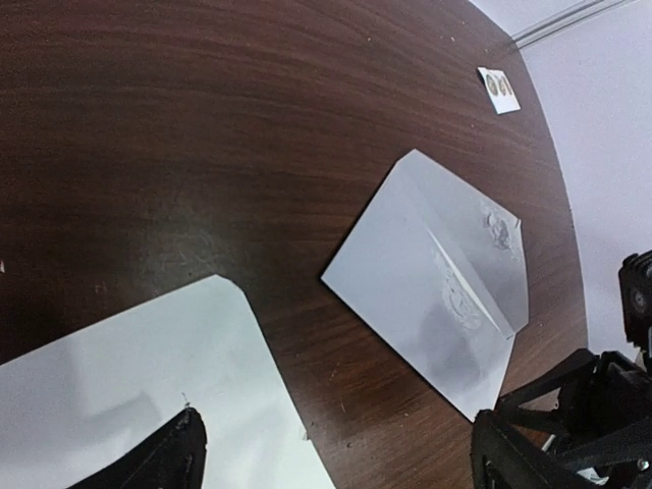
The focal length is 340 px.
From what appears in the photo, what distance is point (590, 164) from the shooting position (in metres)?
0.534

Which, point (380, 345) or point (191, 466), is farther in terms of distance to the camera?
point (380, 345)

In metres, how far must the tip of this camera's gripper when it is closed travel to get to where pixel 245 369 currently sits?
0.075

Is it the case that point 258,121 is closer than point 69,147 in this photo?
No

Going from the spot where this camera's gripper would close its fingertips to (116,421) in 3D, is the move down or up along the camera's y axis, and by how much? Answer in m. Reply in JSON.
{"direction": "down", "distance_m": 0.017}

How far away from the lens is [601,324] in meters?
0.534

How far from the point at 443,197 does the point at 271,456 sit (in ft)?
0.708

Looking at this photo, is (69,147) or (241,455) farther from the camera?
(241,455)

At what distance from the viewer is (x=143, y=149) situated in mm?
139

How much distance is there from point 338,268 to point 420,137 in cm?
14.5

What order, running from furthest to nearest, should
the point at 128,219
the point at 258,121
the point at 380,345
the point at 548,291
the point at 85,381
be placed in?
the point at 548,291 > the point at 380,345 > the point at 258,121 > the point at 128,219 > the point at 85,381

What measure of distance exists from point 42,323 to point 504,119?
0.501 meters

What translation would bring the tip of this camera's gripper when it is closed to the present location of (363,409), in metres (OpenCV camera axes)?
(0.016, 0.039, 0.097)

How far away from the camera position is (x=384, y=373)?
204 mm

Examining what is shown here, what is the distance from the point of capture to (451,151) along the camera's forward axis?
0.963ft

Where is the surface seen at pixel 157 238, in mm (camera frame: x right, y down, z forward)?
(-79, -7, 139)

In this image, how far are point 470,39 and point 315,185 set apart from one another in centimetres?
39.2

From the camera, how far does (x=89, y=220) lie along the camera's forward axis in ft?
0.398

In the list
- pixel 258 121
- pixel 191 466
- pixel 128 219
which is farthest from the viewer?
pixel 258 121

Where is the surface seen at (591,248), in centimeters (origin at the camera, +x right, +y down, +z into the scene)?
(50.6, -1.4, 54.7)

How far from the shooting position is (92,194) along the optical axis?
123 millimetres

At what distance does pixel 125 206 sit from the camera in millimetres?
132

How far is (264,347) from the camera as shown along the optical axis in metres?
0.161

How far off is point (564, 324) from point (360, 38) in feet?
1.521

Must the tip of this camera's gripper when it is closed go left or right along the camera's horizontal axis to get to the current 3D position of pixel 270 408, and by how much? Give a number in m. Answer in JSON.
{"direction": "left", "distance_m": 0.033}

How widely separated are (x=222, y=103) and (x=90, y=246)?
3.98 inches

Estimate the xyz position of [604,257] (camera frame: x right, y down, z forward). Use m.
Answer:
(0.526, 0.004, 0.527)
